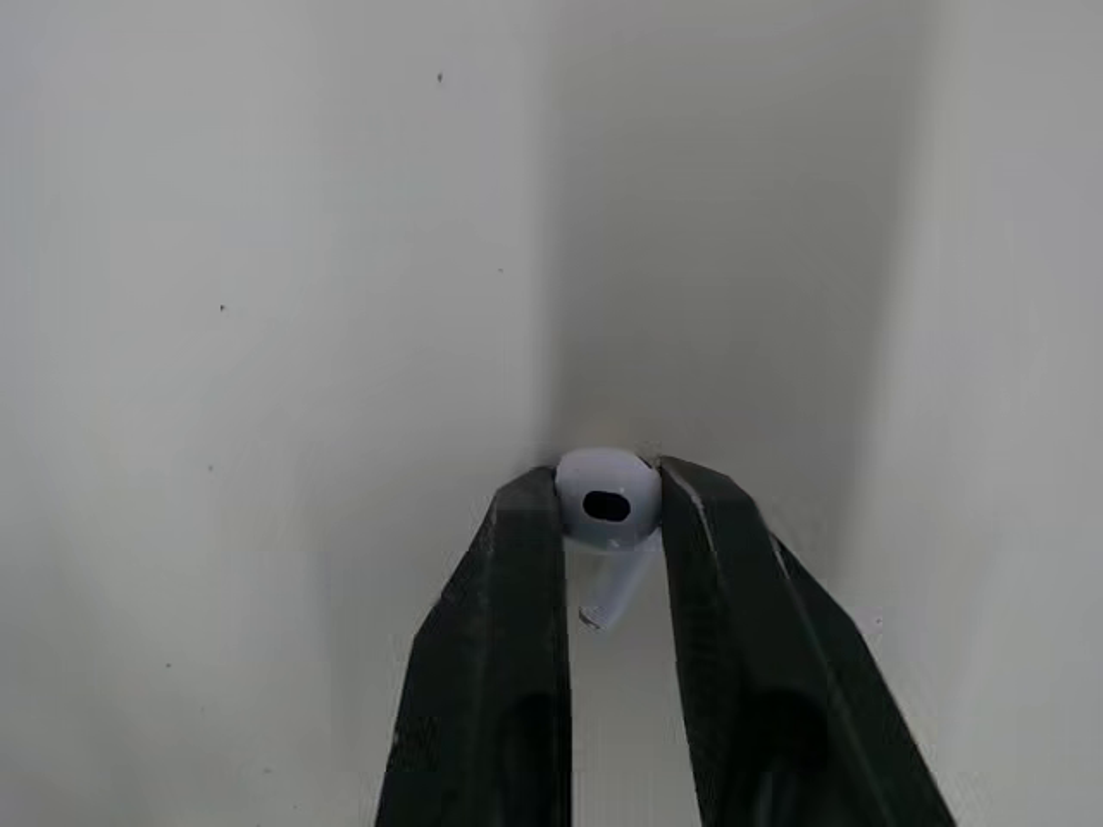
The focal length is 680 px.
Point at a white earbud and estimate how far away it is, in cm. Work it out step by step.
Pixel: (610, 491)
Edges: (578, 542), (658, 527)
Apparent size = √((658 − 578)² + (542 − 527)²) = 81 px
Actual size ≈ 1.1 cm
Distance from the camera = focal length × actual size / apparent size = 680 × 1.1 / 81 = 9.2 cm
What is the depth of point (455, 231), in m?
0.09
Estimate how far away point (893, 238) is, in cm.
8.8
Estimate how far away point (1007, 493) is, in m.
0.10
